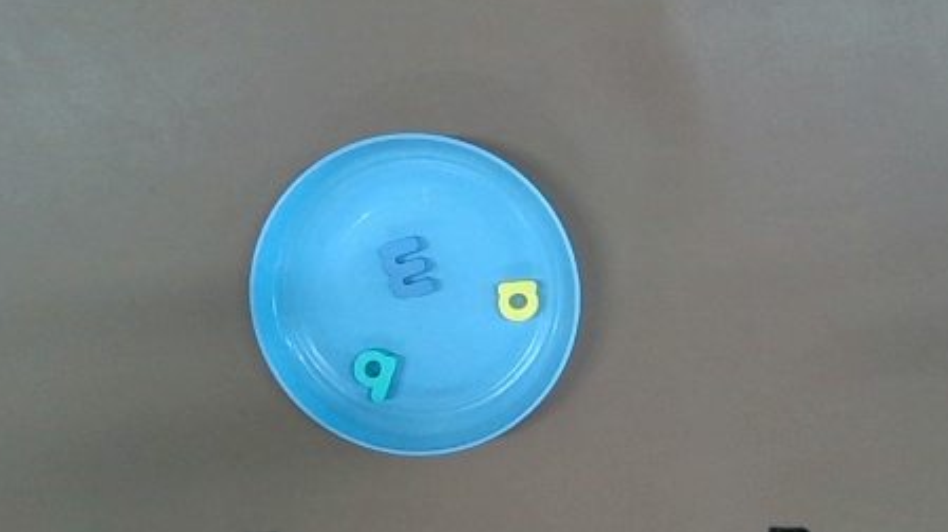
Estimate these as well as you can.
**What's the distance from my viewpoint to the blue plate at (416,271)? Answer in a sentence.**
Measured from the camera, the blue plate at (416,271) is 50.7cm away.

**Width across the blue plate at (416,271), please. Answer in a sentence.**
For the blue plate at (416,271), the width is 19.9cm.

